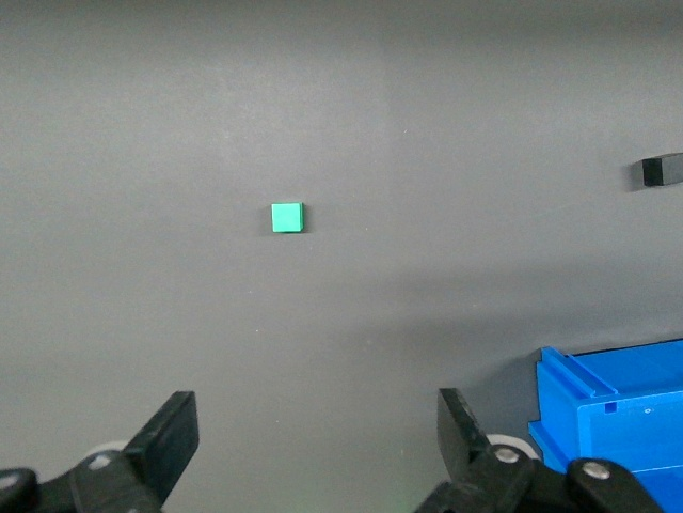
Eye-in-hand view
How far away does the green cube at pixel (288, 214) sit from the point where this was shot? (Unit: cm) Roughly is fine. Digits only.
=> 54
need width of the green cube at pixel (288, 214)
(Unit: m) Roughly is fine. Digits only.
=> 0.04
